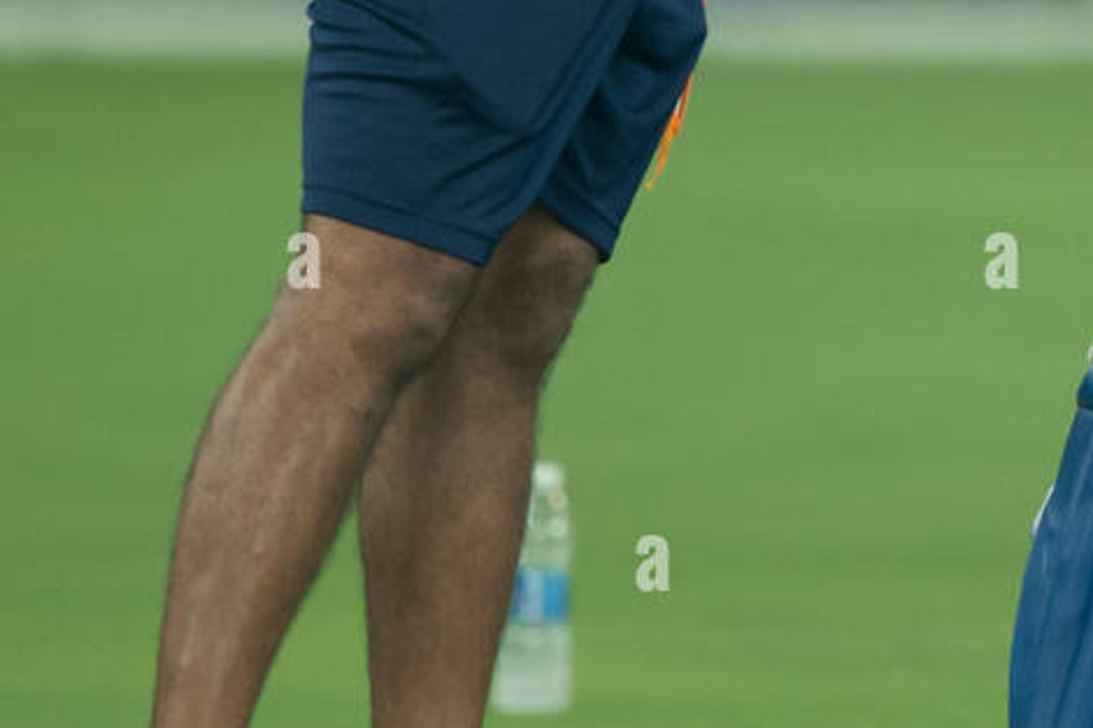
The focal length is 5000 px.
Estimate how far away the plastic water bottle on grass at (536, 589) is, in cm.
691.8
